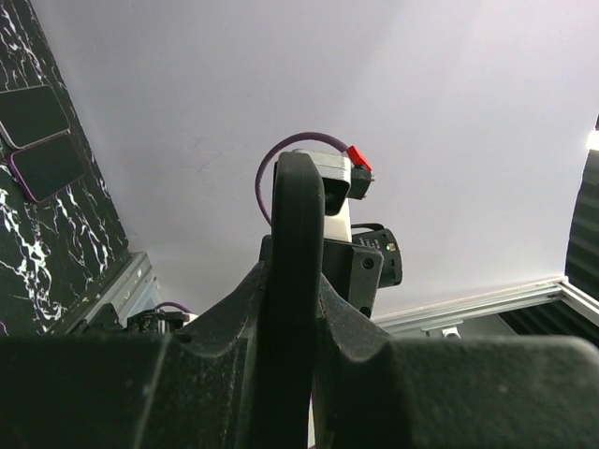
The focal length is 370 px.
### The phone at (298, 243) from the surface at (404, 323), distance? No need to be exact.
0.83 m

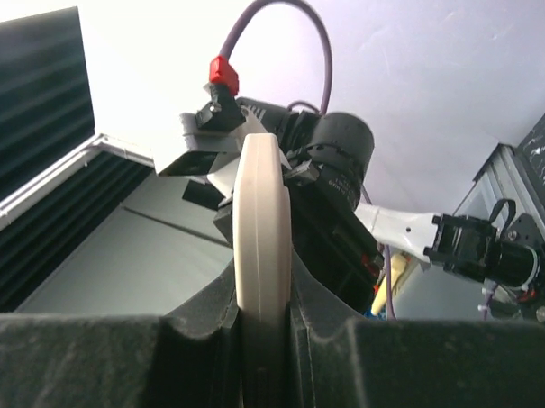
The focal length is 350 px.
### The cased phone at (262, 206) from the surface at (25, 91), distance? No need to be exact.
2.77 m

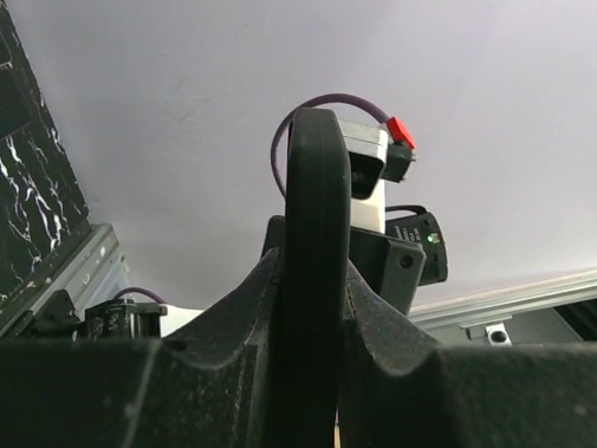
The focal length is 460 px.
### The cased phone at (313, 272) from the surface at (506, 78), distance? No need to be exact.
0.71 m

